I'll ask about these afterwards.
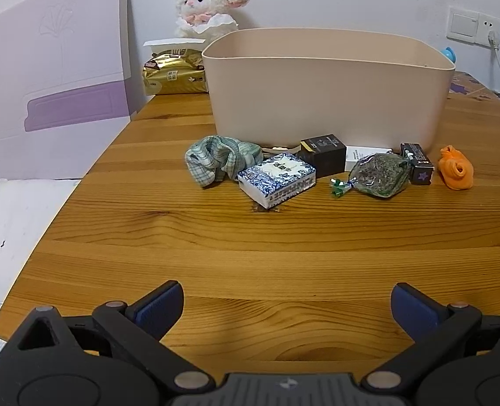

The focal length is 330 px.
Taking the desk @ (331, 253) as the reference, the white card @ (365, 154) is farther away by 8.5 cm.
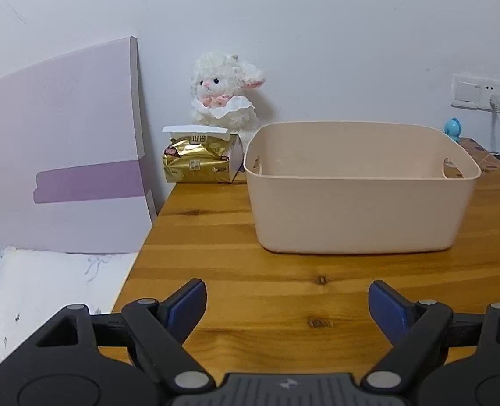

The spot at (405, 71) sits 69.2 cm from the camera.
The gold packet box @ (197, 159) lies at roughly 60.6 cm from the camera.
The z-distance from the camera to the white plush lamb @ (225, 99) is 65.4 cm.
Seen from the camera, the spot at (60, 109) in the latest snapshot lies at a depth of 71.7 cm.
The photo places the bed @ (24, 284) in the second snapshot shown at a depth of 78.0 cm.
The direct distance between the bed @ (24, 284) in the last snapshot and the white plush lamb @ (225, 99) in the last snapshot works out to 77.3 cm.
